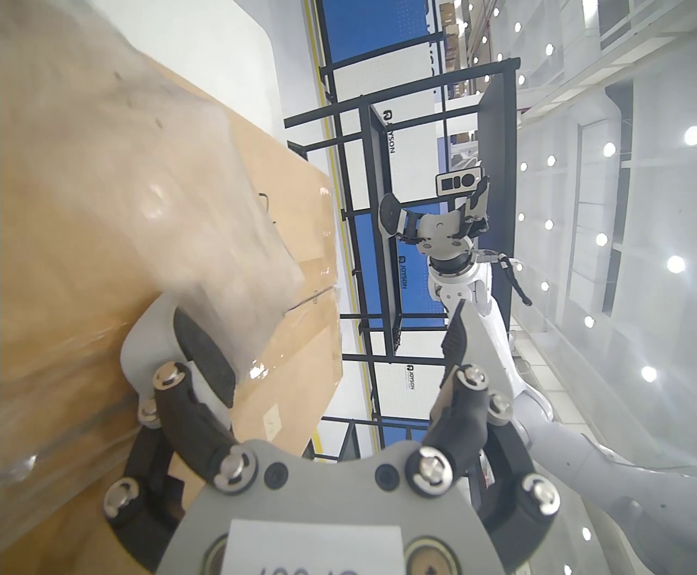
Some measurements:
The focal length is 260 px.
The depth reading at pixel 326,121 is 2.6 m.
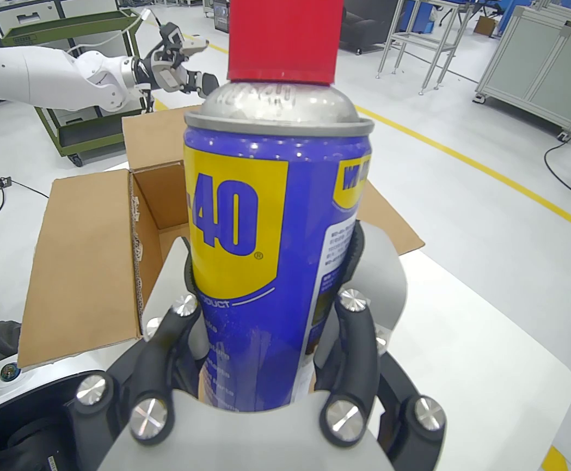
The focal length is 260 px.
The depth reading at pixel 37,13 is 1.1 m.
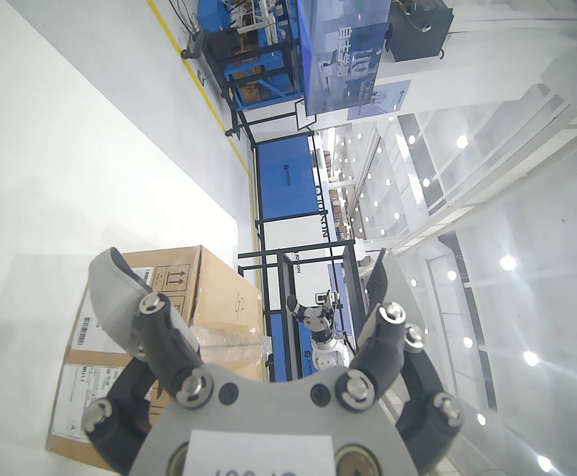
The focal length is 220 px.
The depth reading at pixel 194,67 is 2.1 m.
